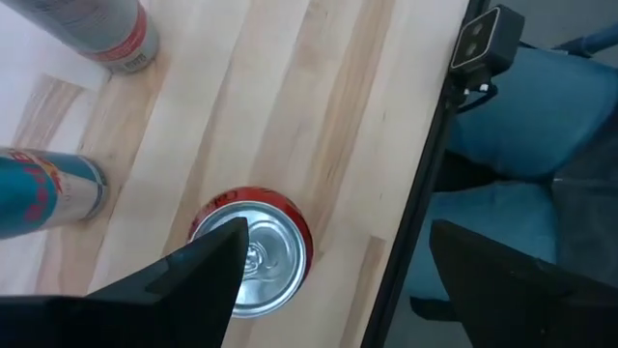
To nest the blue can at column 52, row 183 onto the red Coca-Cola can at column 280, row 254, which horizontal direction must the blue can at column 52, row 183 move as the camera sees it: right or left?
right
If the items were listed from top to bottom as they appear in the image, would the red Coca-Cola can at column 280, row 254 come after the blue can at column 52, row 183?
yes
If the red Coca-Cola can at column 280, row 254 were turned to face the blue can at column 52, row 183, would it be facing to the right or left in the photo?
left
